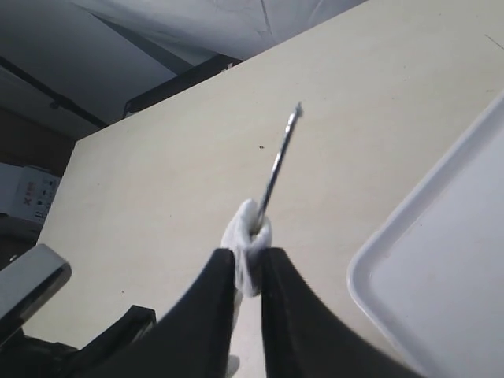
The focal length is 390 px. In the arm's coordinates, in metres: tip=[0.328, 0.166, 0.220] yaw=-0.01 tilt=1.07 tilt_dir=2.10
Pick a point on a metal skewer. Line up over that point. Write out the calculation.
Metal skewer: at (298, 106)
Going straight down, the gripper lands at: (473, 340)
Gap right in the picture: about -0.140 m
Gap up in the picture: about 0.284 m
Picture right, in the arm's axes = (cos(yaw), sin(yaw)) = (cos(-0.01), sin(-0.01)) = (1.000, -0.010)
Picture up, in the arm's axes = (-sin(yaw), cos(yaw)) = (0.010, 1.000)
Move = gap right * picture right + gap up * picture up = -0.140 * (1.000, -0.010) + 0.284 * (0.010, 1.000) = (-0.137, 0.285) m
New position = tip + move = (0.328, 0.166) + (-0.137, 0.285) = (0.191, 0.451) m
Distance to move = sqrt((-0.137)^2 + 0.285^2) = 0.316 m
Lined up before the move (within 0.02 m)? 0.316 >= 0.02, so no
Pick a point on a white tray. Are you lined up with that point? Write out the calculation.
White tray: at (426, 279)
Going straight down, the gripper lands at: (473, 340)
Gap right in the picture: about -0.023 m
Gap up in the picture: about 0.046 m
Picture right, in the arm's axes = (cos(yaw), sin(yaw)) = (cos(-0.01), sin(-0.01)) = (1.000, -0.010)
Picture up, in the arm's axes = (-sin(yaw), cos(yaw)) = (0.010, 1.000)
Move = gap right * picture right + gap up * picture up = -0.023 * (1.000, -0.010) + 0.046 * (0.010, 1.000) = (-0.023, 0.046) m
New position = tip + move = (0.328, 0.166) + (-0.023, 0.046) = (0.305, 0.212) m
Distance to move = sqrt((-0.023)^2 + 0.046^2) = 0.051 m
Lined up (within 0.02 m)? 0.051 >= 0.02, so no
